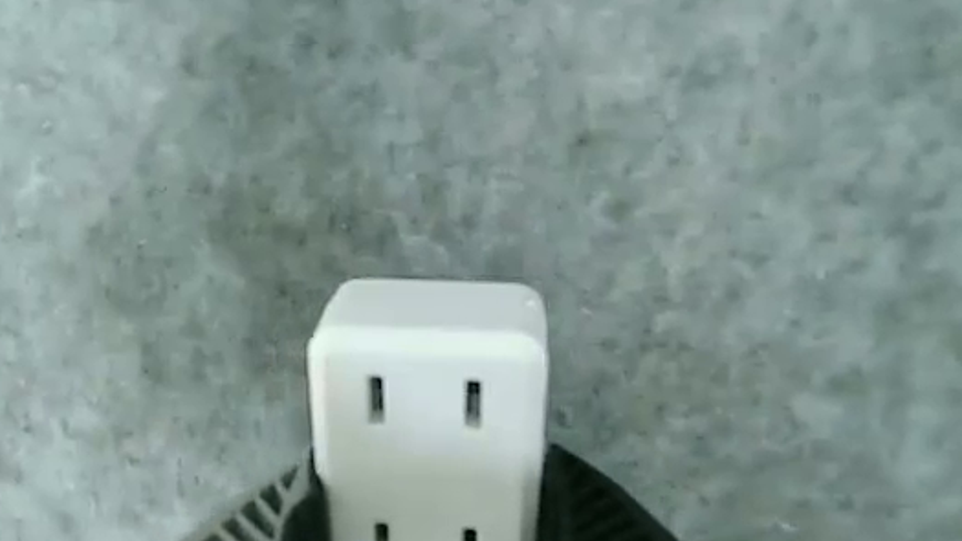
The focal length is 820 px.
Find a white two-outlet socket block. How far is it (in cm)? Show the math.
Position in the image: (429, 393)
Edges: (317, 463), (541, 463)
Size in the image = 541 - 317 = 224 px
Real size: about 3.1 cm
Depth = focal length * real size / size in the image = 820 * 3.1 / 224 = 11.3 cm
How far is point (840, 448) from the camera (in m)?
0.131
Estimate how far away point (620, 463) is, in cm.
14.2
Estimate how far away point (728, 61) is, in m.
0.125
